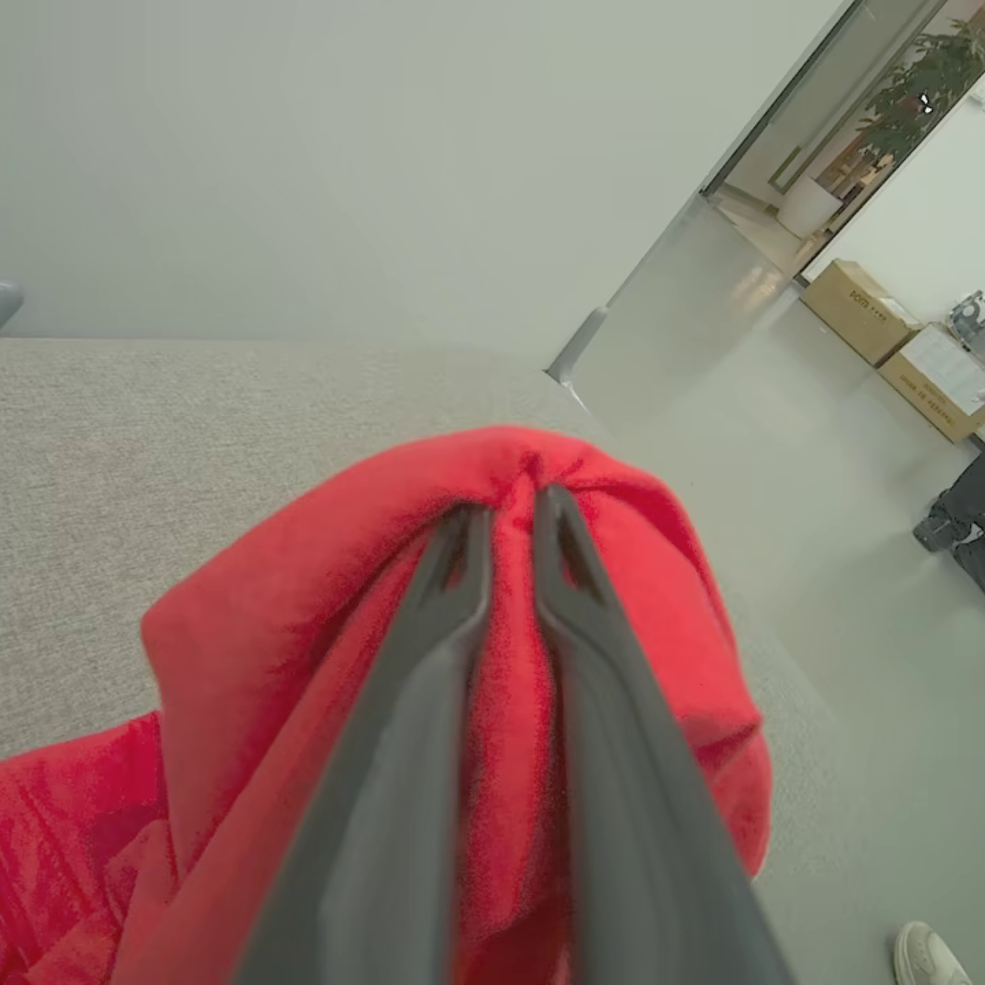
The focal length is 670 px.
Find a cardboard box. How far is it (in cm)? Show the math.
Pixel: (846, 298)
Edge pixels: (820, 273), (898, 348)
Size in the image = √((898 − 820)² + (348 − 273)²) = 108 px
True size ≈ 59.2 cm
Depth = focal length × true size / size in the image = 670 × 59.2 / 108 = 367.3 cm
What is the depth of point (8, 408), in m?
0.299
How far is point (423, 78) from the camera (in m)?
0.678
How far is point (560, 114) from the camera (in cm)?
81.8
